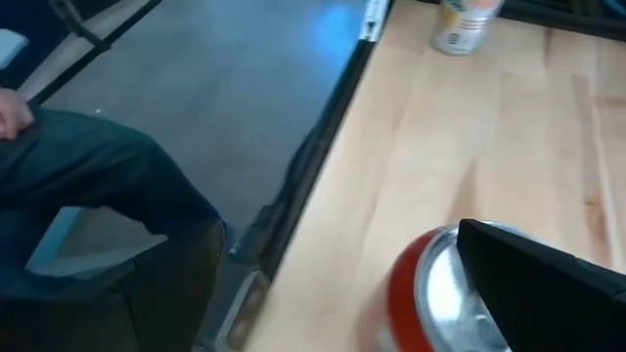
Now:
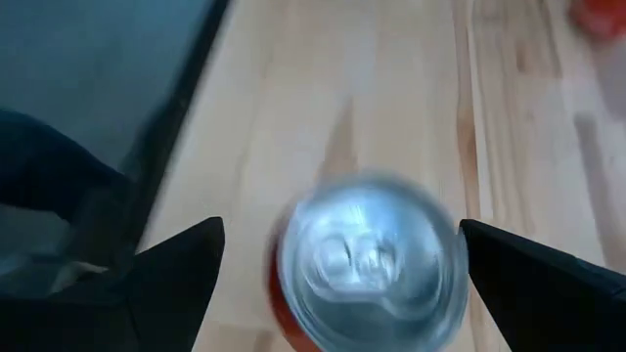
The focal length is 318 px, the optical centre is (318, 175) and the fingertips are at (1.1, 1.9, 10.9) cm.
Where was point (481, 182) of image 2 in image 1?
[615, 266]
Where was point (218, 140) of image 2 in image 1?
[352, 183]
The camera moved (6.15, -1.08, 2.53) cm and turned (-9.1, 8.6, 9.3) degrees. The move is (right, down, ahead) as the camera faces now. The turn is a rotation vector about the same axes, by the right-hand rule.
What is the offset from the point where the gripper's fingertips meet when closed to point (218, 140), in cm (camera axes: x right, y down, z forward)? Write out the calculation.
In image 1: (352, 183)
Lens distortion: small
With the camera's turn undone = (352, 183) rotated by (9.1, -8.6, -9.3) degrees = (301, 131)
Disparity in x = 301 − 218 = 83 px
Pixels from centre = 301 − 318 = -17 px
Depth = (focal length × move right − pixels from centre × move ahead) / disparity = (318 × 6.15 − (-17) × 2.53) / 83 = (1955.7 − (-43.01)) / 83 = 1998.71 / 83 = 24.1 cm
Right of the camera = (x − centre x) × depth / focal length = (218 − 318) × 24.1 / 318 = -7.6 cm
Down from the camera = (y − centre y) × depth / focal length = (140 − 175) × 24.1 / 318 = -2.7 cm
From the fingertips = (right, down, depth) − fingertips = (-7.6, -2.7, 24.1) − (1.1, 1.9, 10.9) = (-8.7, -4.6, 13.2) cm
Between the fingers? no
